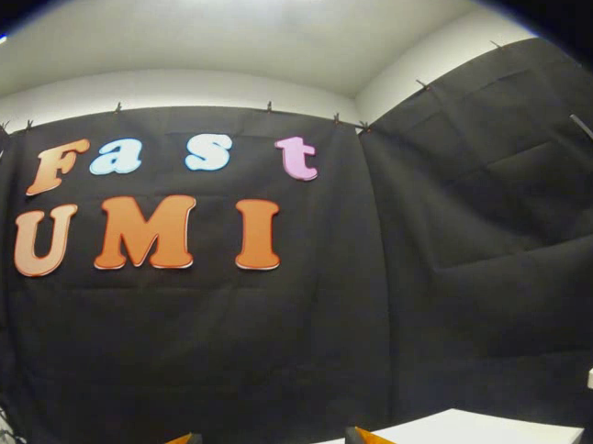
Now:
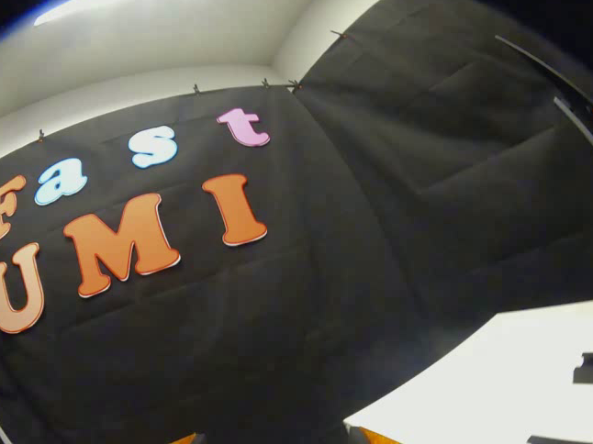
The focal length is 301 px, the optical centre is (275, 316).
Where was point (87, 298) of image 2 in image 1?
[100, 270]
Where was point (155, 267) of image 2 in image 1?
[167, 264]
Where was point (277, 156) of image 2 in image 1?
[316, 195]
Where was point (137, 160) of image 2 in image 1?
[189, 160]
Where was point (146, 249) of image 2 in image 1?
[165, 245]
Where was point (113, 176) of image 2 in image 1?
[163, 169]
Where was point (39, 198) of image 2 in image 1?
[94, 167]
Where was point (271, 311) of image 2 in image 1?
[251, 336]
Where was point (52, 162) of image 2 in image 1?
[117, 137]
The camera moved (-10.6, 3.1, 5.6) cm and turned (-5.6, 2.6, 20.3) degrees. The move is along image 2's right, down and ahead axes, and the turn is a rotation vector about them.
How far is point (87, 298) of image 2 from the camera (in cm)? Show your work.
Same point in image 1: (100, 270)
Lens distortion: too large to triangulate
Depth ≈ 88.1 cm
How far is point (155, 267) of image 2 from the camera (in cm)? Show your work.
Same point in image 1: (167, 264)
Lens distortion: too large to triangulate
Depth ≈ 93.9 cm
